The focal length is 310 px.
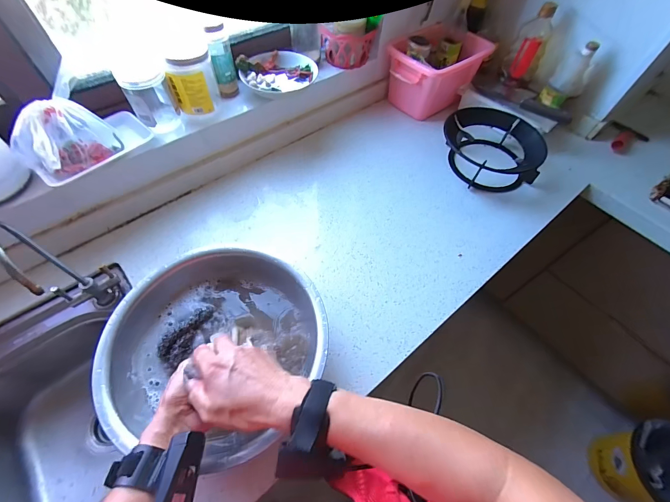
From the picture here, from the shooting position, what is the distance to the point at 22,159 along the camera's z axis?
0.526 meters

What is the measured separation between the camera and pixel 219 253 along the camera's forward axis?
52.7cm

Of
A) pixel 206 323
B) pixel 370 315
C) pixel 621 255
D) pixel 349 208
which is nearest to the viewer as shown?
pixel 206 323

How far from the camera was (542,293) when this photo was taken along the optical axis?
45.03 inches

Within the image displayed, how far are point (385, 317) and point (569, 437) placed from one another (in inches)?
46.66

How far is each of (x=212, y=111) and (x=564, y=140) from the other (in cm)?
91.3

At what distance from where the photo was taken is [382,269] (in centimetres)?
62.5

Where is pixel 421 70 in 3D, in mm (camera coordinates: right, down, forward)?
(216, -454, 768)

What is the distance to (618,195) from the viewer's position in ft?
2.461

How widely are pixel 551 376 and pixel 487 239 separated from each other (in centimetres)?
94.8

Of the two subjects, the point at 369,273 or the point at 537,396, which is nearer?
the point at 369,273

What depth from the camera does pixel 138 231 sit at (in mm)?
651

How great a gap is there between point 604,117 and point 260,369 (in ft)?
3.390

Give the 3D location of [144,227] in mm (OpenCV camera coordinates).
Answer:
(-411, -50, 657)

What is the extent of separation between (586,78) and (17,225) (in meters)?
1.259

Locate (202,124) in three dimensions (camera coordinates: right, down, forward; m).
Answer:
(-0.293, -0.280, 0.675)

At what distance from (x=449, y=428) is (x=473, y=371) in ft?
4.115

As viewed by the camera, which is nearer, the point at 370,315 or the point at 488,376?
the point at 370,315

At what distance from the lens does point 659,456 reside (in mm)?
990

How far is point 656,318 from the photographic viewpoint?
0.885 m

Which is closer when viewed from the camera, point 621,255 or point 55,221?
point 55,221

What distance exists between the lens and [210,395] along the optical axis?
314 mm

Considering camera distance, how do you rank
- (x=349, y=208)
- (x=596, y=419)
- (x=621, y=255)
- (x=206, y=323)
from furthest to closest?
(x=596, y=419) → (x=621, y=255) → (x=349, y=208) → (x=206, y=323)
